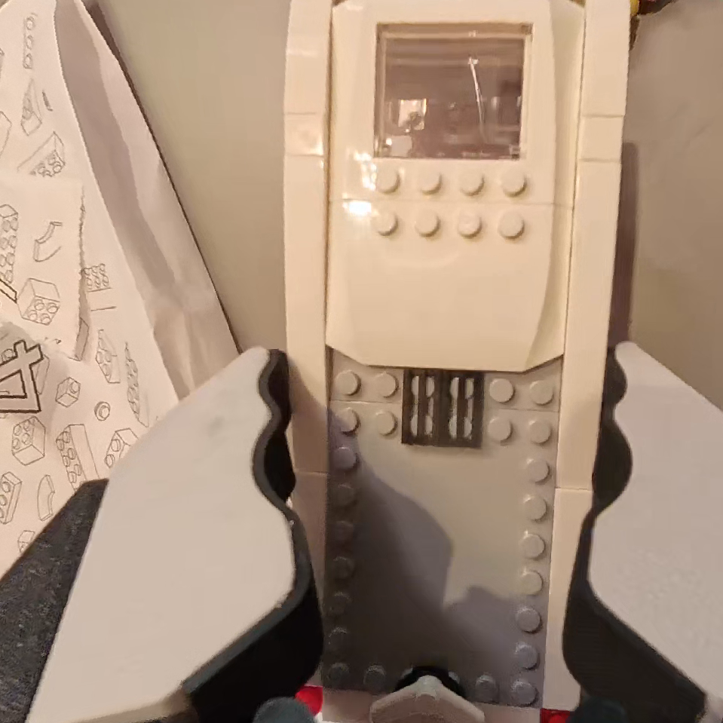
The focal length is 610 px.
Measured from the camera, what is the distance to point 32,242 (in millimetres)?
246

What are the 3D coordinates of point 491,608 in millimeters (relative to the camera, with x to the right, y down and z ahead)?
(27, 50, 118)

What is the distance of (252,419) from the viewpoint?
0.104 meters

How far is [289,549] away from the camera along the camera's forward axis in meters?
0.078

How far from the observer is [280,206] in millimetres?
228

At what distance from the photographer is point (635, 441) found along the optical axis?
90 mm

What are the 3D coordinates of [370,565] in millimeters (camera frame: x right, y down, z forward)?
(3, 42, 122)

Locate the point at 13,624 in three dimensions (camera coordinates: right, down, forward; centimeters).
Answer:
(-3.8, 3.0, 7.3)

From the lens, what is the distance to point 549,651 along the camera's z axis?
118 mm

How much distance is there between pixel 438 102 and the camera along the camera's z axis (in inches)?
4.35

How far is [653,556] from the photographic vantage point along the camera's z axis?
71 mm

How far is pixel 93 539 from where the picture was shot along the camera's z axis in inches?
3.29
